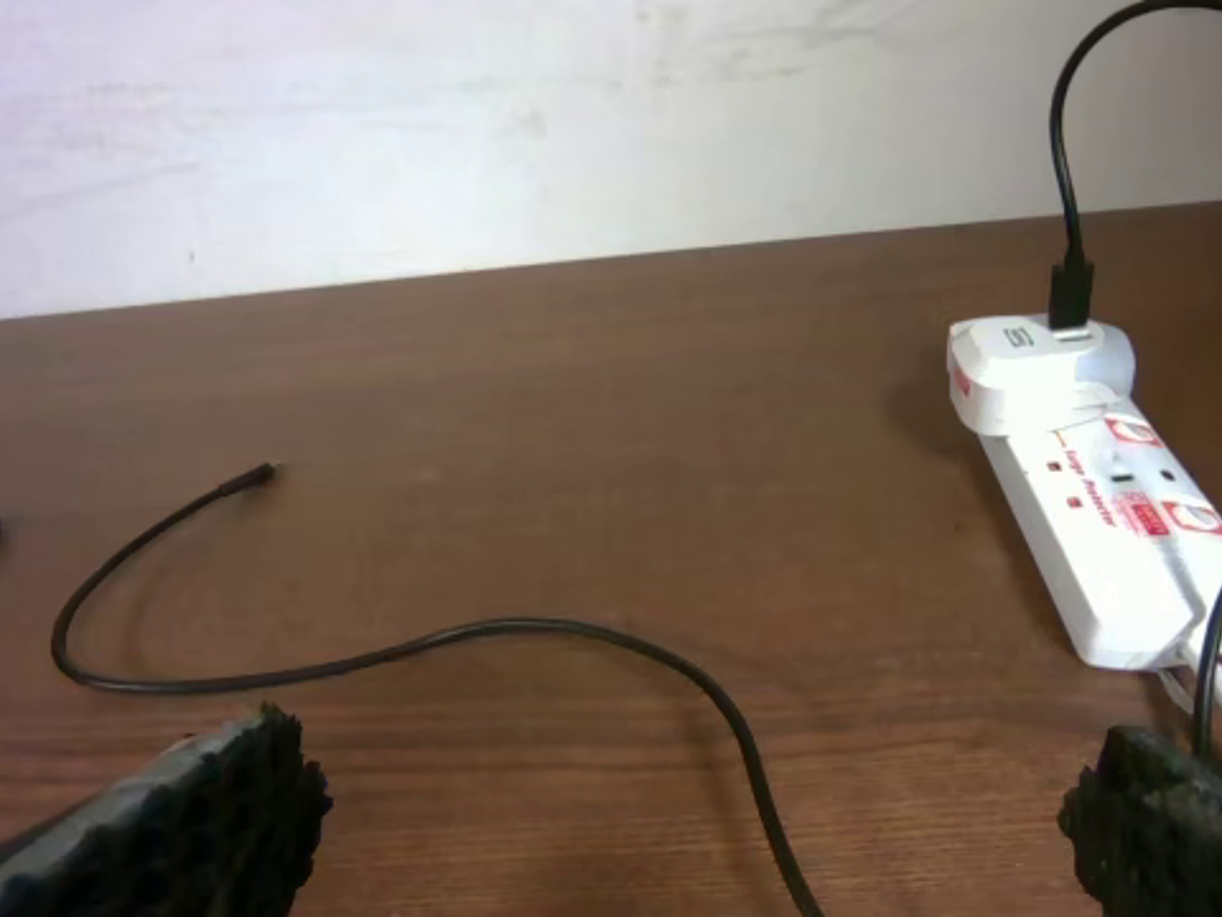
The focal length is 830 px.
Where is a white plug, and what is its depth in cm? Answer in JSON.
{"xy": [1131, 538], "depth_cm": 29.2}
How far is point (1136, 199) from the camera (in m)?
0.594
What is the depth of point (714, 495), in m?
0.374
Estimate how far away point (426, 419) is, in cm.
45.0
